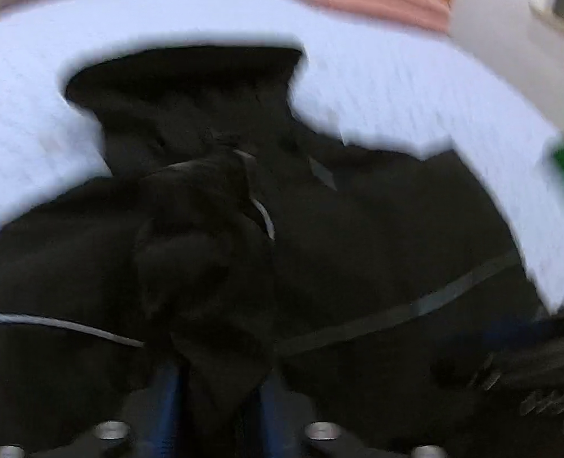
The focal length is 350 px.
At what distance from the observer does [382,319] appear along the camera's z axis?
222 mm

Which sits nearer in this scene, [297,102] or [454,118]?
[297,102]

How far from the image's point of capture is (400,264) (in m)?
0.249

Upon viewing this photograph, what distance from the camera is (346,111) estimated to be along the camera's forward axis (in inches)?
17.14

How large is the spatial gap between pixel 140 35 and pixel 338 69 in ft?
1.200

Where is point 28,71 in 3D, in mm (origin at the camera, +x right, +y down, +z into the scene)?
(-399, -281, 423)

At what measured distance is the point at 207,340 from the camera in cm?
9.9

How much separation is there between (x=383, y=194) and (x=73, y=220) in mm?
250

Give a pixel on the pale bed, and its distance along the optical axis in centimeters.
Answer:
(399, 79), 58.5 centimeters

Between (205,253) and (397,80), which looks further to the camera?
(397,80)

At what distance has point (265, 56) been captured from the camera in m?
0.379

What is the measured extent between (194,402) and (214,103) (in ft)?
1.083

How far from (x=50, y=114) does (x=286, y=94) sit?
0.932ft

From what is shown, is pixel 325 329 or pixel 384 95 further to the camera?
pixel 384 95

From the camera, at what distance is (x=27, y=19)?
0.692 meters

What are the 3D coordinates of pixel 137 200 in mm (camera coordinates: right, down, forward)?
(-110, -24, 252)

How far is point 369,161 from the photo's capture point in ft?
1.078

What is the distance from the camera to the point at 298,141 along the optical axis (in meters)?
0.334
